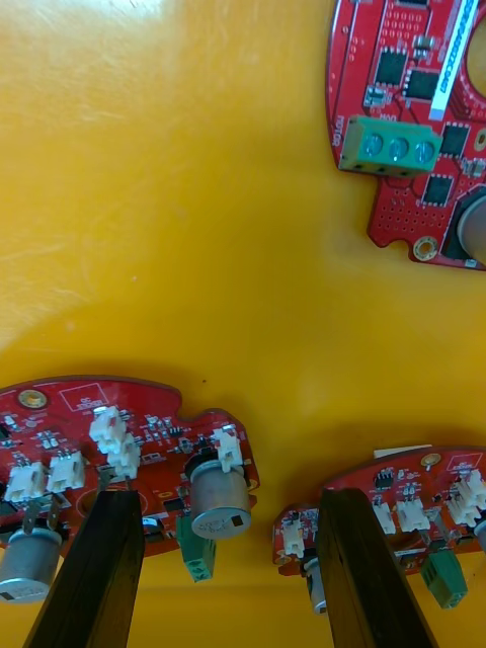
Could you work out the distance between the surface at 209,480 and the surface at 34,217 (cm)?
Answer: around 8 centimetres
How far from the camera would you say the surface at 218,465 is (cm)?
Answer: around 11 centimetres
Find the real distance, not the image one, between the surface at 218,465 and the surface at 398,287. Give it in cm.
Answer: around 7 centimetres
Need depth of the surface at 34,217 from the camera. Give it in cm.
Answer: around 9 centimetres
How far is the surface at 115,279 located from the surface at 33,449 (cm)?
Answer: around 5 centimetres
